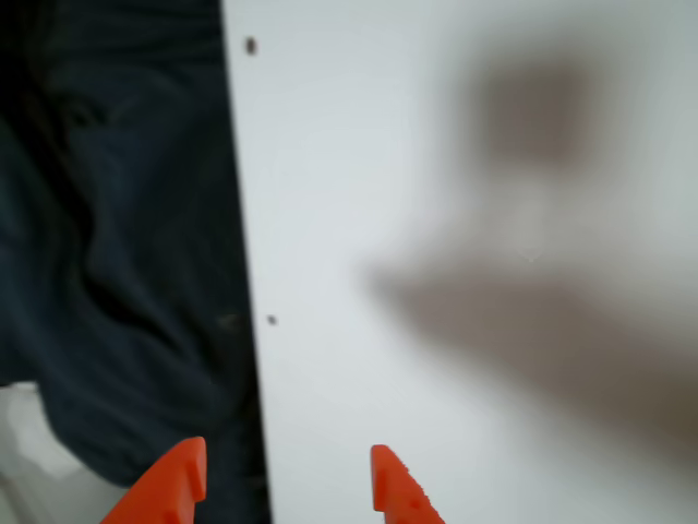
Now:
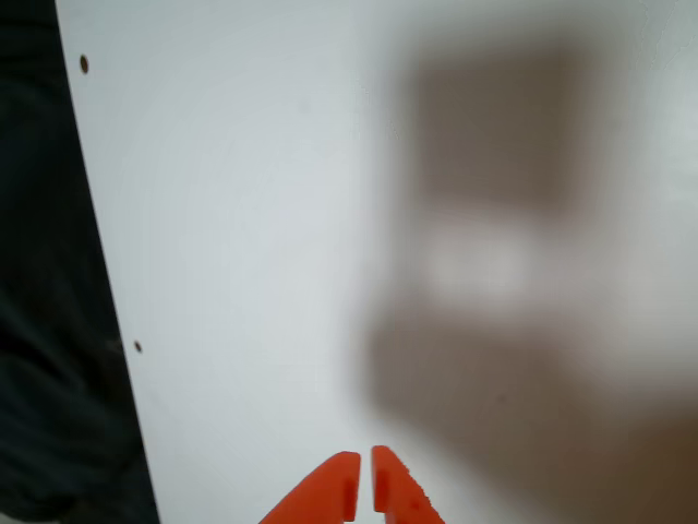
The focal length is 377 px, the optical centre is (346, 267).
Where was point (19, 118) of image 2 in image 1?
[152, 108]
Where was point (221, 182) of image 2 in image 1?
[410, 156]
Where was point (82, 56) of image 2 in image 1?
[249, 42]
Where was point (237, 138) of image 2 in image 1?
[437, 110]
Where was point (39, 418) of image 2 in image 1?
[151, 387]
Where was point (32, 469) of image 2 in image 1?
[138, 435]
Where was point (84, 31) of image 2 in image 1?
[255, 16]
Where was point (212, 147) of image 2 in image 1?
[403, 122]
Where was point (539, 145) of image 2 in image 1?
out of view
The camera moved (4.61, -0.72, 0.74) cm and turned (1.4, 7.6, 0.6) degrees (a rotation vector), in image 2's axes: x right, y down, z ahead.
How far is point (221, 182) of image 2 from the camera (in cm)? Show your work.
In image 1: (410, 156)
Lens distortion: small
Without the rotation = (410, 156) rotated by (-1.4, -7.6, -0.6) degrees = (358, 167)
Disparity in x = 358 − 221 = 137 px
Pixels from centre = 358 − 346 = 12 px
Depth = (focal length × move right − pixels from centre × move ahead) / disparity = (377 × 4.61 − 12 × 0.74) / 137 = (1737.97 − 8.88) / 137 = 1729.09 / 137 = 12.6 cm
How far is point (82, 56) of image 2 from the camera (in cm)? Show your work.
In image 1: (249, 42)
Lens distortion: small
Without the rotation = (249, 42) rotated by (-1.4, -7.6, -0.6) degrees = (193, 46)
Disparity in x = 193 − 82 = 111 px
Pixels from centre = 193 − 346 = -153 px
Depth = (focal length × move right − pixels from centre × move ahead) / disparity = (377 × 4.61 − (-153) × 0.74) / 111 = (1737.97 − (-113.22)) / 111 = 1851.19 / 111 = 16.7 cm
